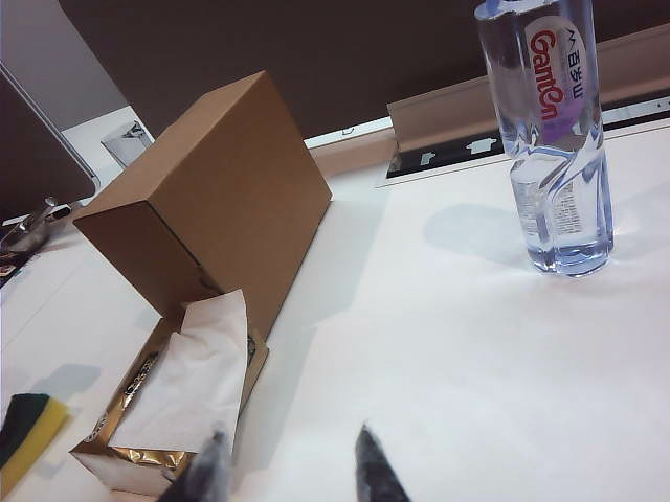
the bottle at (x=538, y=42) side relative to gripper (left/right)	right
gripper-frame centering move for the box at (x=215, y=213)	left: 10.5 cm and down: 10.4 cm
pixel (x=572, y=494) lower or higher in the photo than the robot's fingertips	lower
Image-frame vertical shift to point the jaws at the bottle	up
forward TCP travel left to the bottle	22.0 cm
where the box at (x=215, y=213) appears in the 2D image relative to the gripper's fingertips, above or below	above
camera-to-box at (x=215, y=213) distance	40.6 cm
